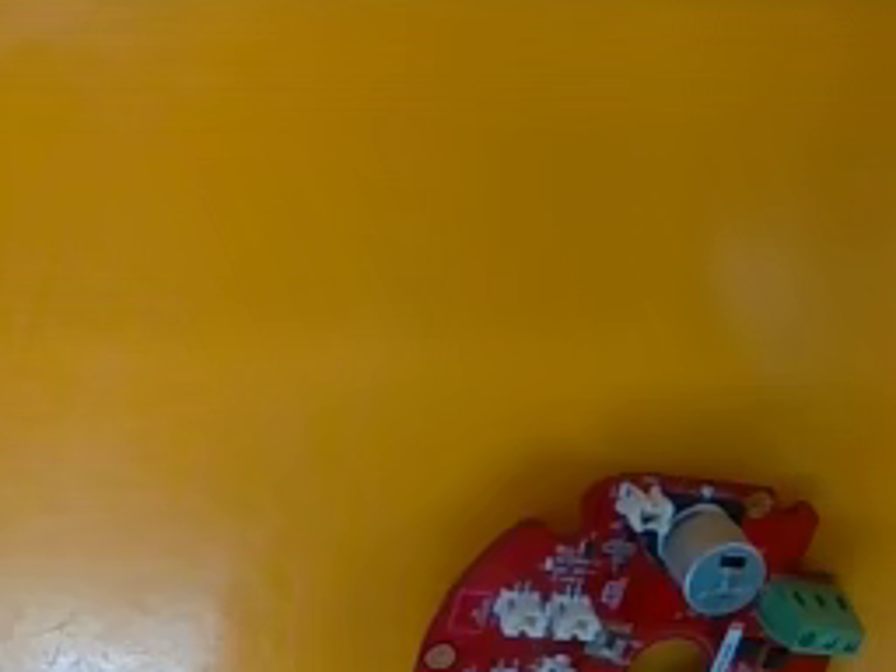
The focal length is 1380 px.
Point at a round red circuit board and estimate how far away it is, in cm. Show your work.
Position in the image: (544, 666)
Opposite edges: (421, 654), (820, 654)
Apparent size = 820 − 421 = 399 px
Real size ≈ 8.2 cm
Distance from the camera = focal length × real size ÷ apparent size = 1380 × 8.2 ÷ 399 = 28.4 cm
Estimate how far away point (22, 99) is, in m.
0.241
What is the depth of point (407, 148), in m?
0.246
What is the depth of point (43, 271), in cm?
25.3
